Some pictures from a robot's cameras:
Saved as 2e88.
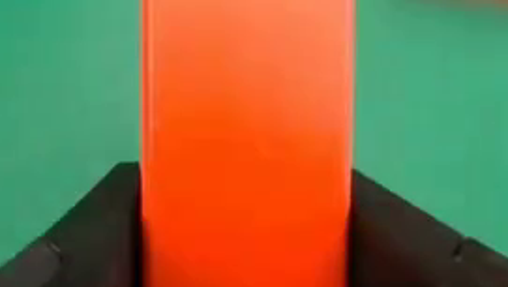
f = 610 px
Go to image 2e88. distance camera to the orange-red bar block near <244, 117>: 8 centimeters
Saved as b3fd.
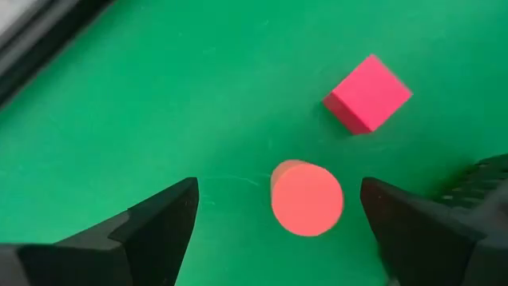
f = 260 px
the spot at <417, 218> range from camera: 7 centimeters
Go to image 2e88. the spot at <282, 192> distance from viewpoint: 9 centimeters
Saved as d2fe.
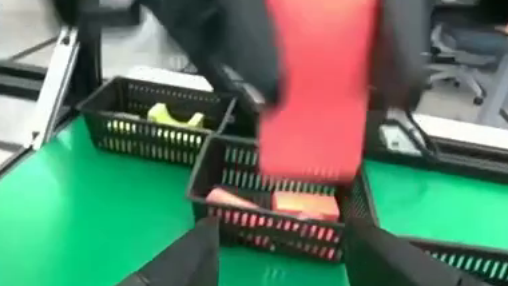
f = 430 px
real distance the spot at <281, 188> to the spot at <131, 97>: 22 centimeters
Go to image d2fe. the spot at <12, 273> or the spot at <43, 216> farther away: the spot at <43, 216>
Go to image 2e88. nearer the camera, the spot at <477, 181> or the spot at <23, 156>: the spot at <23, 156>
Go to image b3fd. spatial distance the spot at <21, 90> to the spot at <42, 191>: 7 centimeters
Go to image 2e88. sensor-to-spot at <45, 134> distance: 16 centimeters
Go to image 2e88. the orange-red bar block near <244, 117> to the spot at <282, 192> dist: 1 centimeter
